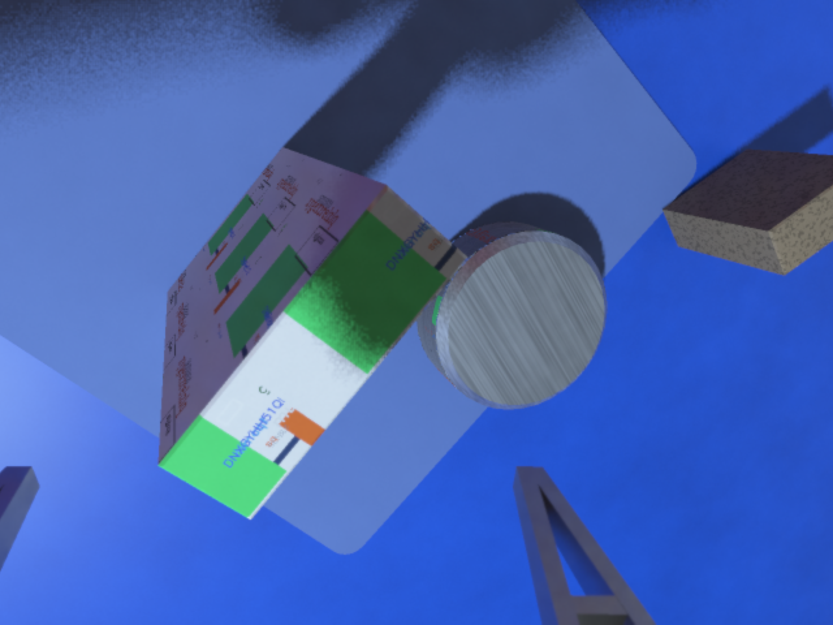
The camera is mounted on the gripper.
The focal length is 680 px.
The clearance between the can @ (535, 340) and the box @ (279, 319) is 61 millimetres.
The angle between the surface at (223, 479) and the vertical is 90 deg.
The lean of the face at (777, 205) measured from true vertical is 0 deg.
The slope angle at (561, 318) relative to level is 0 deg.
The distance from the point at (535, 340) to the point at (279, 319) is 188 millimetres.
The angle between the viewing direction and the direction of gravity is 25 deg.
